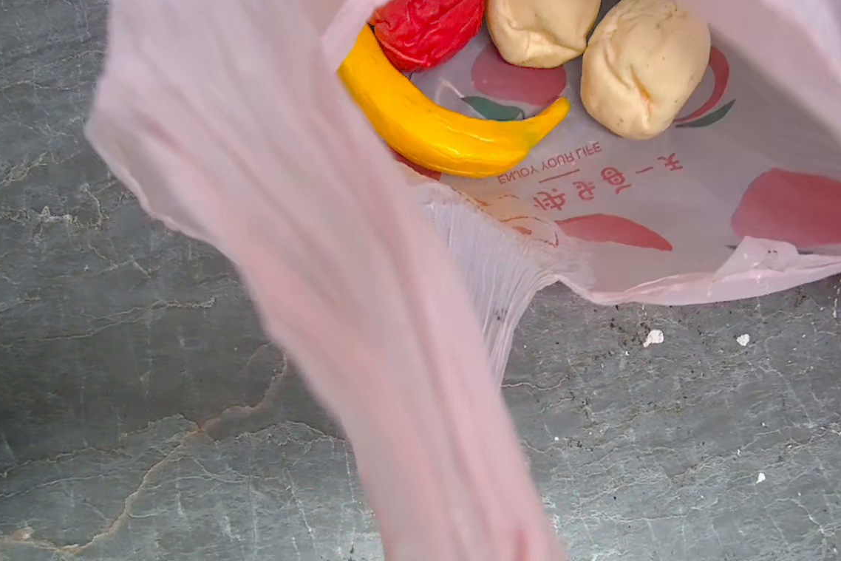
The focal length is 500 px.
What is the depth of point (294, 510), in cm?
26.5
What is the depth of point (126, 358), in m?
0.277
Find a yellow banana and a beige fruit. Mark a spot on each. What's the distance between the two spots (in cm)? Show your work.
Yellow banana: pixel (452, 143), depth ≈ 25.8 cm
Beige fruit: pixel (649, 43), depth ≈ 25.6 cm
Difference in the image plane ≈ 11.2 cm
Depth difference = 25.8 − 25.6 = 0.2 cm
Total distance = √(difference in the image plane² + depth difference²) = √(11.2² + 0.2²) = 11.2 cm
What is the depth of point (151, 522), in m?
0.263
